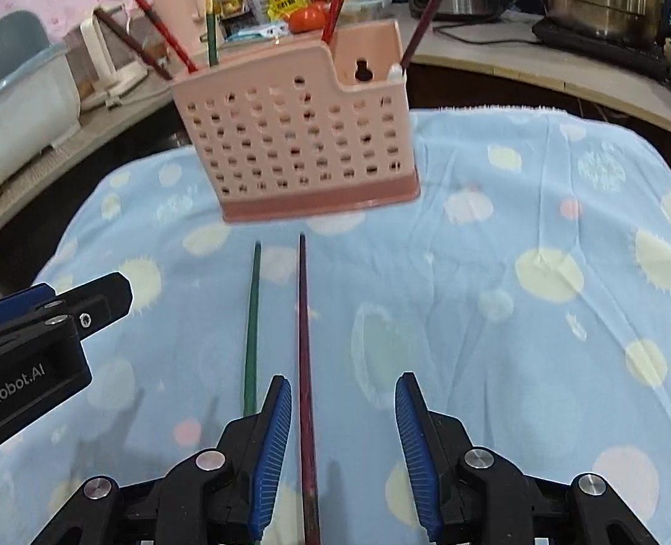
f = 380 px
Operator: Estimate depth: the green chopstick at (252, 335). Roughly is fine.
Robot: approx. 252 mm
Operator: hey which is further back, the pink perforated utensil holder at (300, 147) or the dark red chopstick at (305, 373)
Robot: the pink perforated utensil holder
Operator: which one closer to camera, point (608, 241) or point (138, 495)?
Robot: point (138, 495)
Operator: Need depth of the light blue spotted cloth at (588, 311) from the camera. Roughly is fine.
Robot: approx. 208 mm
